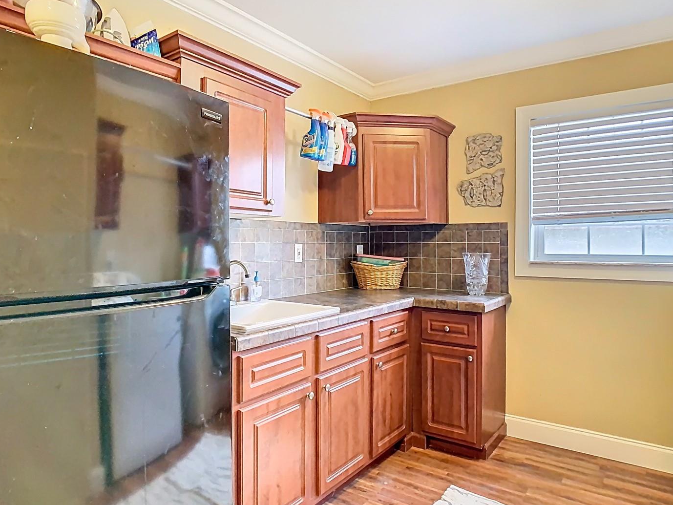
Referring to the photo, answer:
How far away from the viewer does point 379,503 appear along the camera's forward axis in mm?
2126

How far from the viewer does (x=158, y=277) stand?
1.10 metres

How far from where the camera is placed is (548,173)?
2.81 m

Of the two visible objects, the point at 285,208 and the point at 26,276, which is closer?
the point at 26,276

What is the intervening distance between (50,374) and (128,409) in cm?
20

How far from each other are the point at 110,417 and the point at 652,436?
111 inches

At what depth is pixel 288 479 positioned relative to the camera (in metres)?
1.81

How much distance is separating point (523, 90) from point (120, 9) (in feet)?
7.72

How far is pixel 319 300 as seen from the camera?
8.49 ft

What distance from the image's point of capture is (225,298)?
1.32m

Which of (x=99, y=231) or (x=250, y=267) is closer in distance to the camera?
(x=99, y=231)

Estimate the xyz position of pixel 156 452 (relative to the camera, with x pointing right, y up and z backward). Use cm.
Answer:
(-45, -50, -110)

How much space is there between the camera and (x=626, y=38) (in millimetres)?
2531

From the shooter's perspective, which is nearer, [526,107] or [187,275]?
[187,275]

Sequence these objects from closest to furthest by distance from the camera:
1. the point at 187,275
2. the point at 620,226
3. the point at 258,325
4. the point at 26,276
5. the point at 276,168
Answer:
the point at 26,276 < the point at 187,275 < the point at 258,325 < the point at 276,168 < the point at 620,226

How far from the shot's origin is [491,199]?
9.77ft

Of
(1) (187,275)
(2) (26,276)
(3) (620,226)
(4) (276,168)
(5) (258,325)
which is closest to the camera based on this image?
(2) (26,276)

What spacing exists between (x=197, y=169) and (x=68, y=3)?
53 cm

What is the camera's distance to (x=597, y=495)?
2216mm

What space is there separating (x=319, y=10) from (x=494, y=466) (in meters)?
2.65

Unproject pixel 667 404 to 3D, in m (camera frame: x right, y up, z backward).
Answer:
(1.82, -0.83, -2.47)

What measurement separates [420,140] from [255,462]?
2.13m

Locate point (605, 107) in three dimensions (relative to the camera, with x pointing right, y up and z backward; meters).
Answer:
(1.57, 0.85, -2.61)
